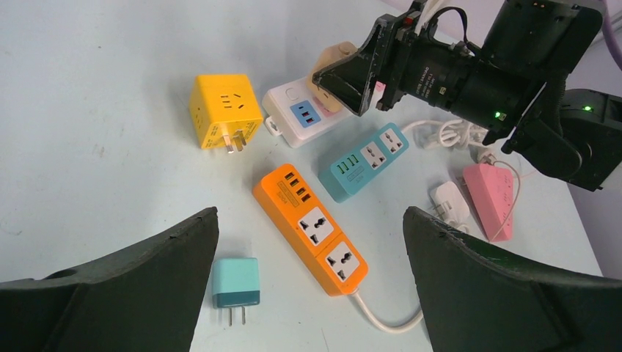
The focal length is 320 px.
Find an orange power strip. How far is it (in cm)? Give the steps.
Position in the image: (333, 260)
Opposite edges: (268, 174), (355, 290)
Size in the image = √((355 − 268)² + (290 − 174)²) = 145 px
Physical size ≈ 16.0 cm
Distance = focal length × physical size / size in the image = 320 × 16.0 / 145 = 35.3 cm
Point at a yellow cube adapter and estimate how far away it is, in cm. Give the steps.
Position in the image: (225, 113)
Opposite edges: (225, 75), (225, 147)
Size in the image = 147 − 75 = 72 px
Physical size ≈ 7.7 cm
Distance = focal length × physical size / size in the image = 320 × 7.7 / 72 = 34.2 cm
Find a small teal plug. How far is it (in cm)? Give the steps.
Position in the image: (234, 270)
Opposite edges: (212, 292), (259, 291)
Size in the image = √((259 − 212)² + (292 − 291)²) = 47 px
Physical size ≈ 4.3 cm
Distance = focal length × physical size / size in the image = 320 × 4.3 / 47 = 29.3 cm
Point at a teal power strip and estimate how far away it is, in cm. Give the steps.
Position in the image: (350, 172)
Opposite edges: (354, 148), (375, 176)
Size in the image = √((375 − 354)² + (176 − 148)²) = 35 px
Physical size ≈ 4.7 cm
Distance = focal length × physical size / size in the image = 320 × 4.7 / 35 = 43.0 cm
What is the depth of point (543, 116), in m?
0.25
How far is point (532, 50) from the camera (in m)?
0.24
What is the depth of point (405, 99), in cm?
57.6
